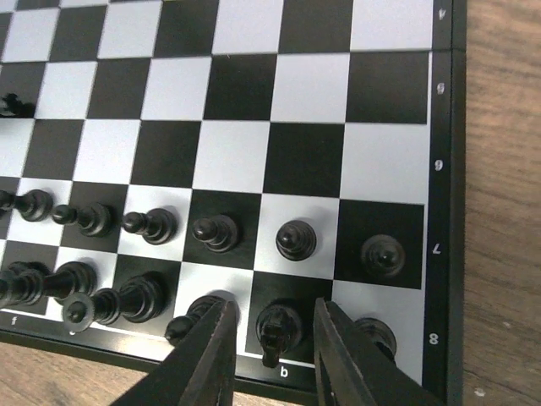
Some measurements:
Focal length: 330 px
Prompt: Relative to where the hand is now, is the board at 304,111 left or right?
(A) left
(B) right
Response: (B)

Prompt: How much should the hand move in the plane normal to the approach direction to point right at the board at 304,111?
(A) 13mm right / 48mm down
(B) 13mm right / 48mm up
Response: (B)

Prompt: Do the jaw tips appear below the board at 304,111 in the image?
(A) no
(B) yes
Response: (B)

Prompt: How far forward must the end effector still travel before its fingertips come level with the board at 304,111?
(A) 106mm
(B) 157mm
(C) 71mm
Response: (C)

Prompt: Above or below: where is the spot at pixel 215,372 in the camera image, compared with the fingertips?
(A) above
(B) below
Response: (B)

